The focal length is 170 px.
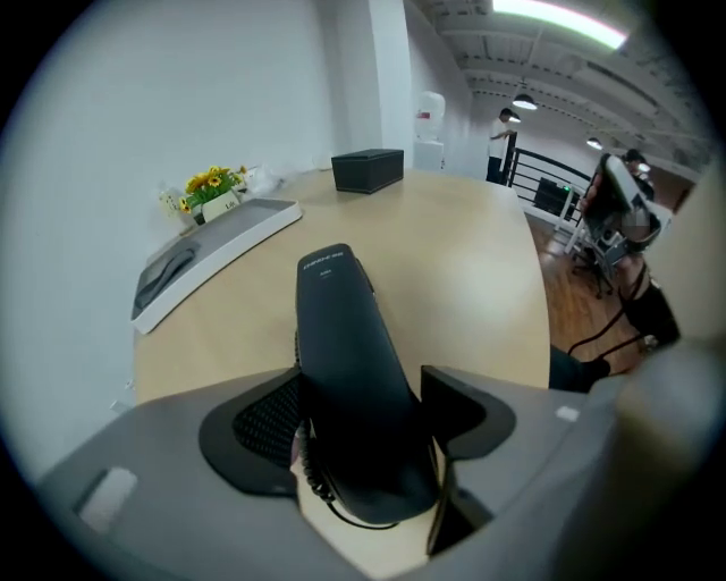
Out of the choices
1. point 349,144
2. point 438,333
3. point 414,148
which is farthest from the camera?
point 414,148

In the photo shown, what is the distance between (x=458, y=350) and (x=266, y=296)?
0.208 metres

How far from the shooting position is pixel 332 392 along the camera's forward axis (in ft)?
0.310

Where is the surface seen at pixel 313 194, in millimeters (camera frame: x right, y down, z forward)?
(-140, -268, 436)

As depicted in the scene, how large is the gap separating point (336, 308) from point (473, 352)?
0.120 metres

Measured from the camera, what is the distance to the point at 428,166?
136.1 centimetres

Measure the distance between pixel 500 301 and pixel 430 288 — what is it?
81 millimetres

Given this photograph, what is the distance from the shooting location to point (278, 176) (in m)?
0.523

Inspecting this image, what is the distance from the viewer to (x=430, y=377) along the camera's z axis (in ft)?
0.301

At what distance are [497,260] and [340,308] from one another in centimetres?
22.5

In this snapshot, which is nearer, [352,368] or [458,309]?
[352,368]

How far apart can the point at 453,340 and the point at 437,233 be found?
0.597 feet

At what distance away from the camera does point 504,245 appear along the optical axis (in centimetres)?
22.3

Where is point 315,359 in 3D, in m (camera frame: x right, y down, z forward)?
(-0.030, 0.045, 0.103)

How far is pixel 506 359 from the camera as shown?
4.60 inches

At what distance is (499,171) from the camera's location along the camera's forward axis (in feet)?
7.497

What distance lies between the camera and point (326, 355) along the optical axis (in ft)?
0.340

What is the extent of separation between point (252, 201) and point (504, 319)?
59.7cm

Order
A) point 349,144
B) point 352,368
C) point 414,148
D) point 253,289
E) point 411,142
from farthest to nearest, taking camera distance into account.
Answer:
point 414,148 → point 411,142 → point 349,144 → point 253,289 → point 352,368

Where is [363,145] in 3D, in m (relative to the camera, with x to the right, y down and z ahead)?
(0.001, -0.932, 0.917)

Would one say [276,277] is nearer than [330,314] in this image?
No

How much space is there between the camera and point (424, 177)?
497 mm
